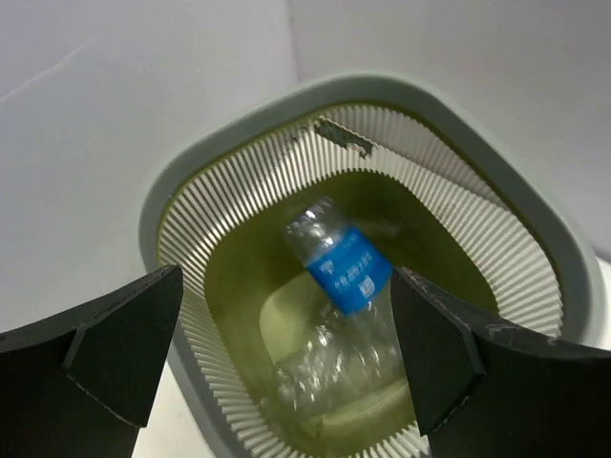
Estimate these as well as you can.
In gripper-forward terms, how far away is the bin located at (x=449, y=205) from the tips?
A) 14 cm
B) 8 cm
A

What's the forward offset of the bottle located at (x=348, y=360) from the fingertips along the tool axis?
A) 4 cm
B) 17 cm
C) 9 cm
A

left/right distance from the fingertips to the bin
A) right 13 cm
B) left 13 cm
A

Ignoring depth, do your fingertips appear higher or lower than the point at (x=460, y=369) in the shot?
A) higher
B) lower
A

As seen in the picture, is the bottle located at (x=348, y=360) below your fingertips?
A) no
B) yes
B

